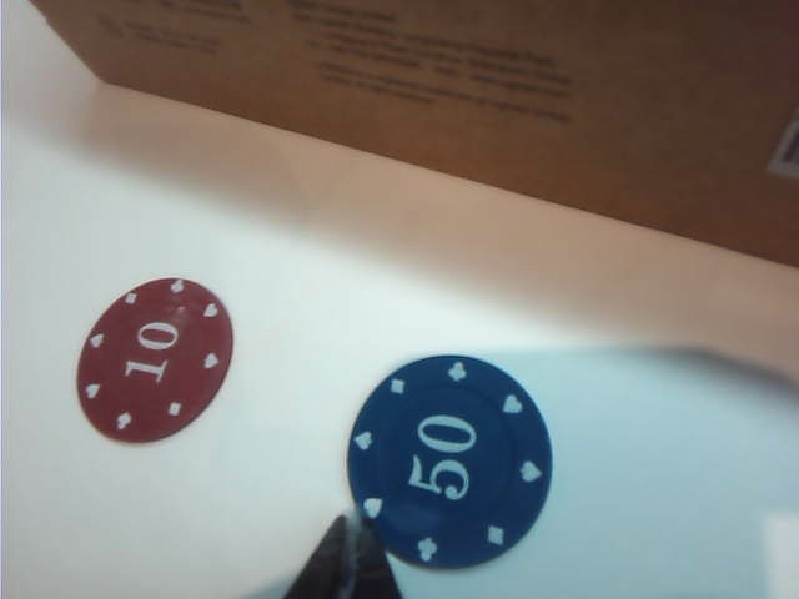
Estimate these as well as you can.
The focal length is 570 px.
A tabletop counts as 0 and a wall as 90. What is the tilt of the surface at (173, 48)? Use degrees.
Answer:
about 87°
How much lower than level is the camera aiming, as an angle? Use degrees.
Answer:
about 64°
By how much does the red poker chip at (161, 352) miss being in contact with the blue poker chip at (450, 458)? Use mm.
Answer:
about 33 mm
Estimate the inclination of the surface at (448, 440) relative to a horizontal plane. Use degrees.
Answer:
about 1°
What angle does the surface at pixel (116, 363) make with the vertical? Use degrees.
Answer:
about 89°
